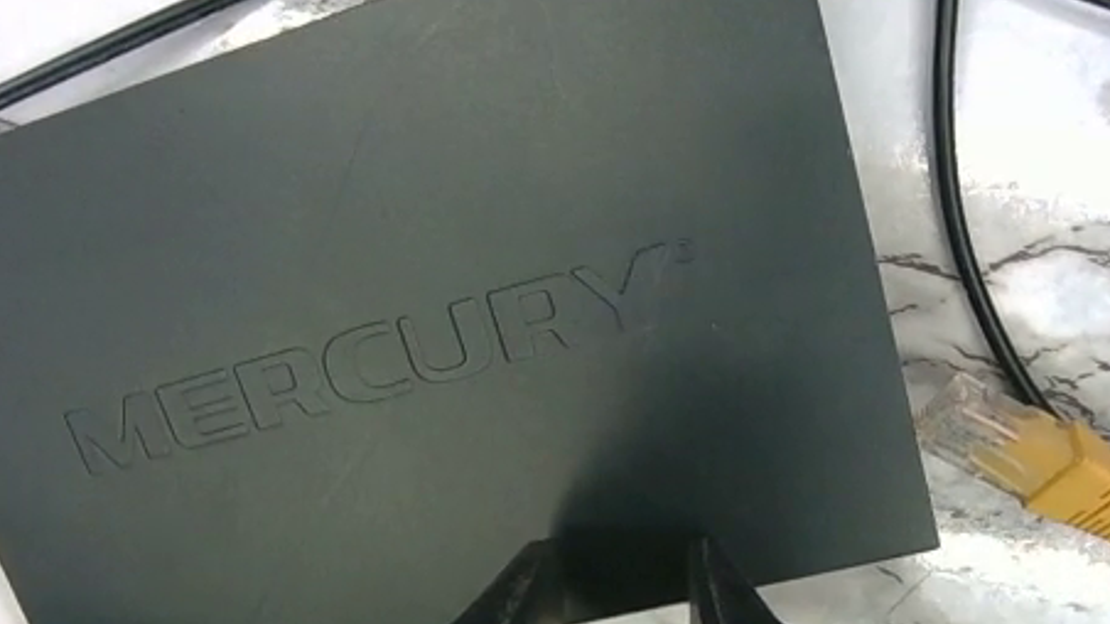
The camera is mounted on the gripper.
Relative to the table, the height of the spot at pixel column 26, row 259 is 0.025 metres.
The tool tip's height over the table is 0.029 metres.
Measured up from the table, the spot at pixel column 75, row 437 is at 0.026 metres.
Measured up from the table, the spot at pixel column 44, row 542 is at 0.026 metres.
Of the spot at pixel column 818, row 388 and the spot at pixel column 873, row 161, the spot at pixel column 818, row 388 is higher.
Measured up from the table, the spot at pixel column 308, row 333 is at 0.025 metres.
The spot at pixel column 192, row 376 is 0.025 metres above the table.
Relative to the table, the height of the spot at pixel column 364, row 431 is 0.025 metres.
